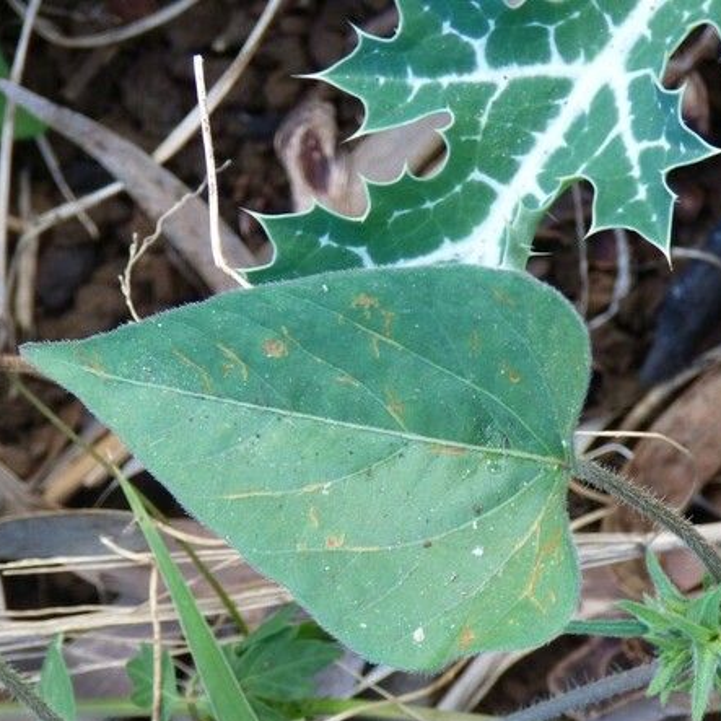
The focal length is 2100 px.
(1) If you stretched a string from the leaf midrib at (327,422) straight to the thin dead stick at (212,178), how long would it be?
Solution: 52 mm
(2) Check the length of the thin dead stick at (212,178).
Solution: 30 mm
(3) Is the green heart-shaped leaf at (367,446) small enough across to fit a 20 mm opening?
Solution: nope
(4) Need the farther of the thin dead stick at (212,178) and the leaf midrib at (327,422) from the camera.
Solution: the thin dead stick
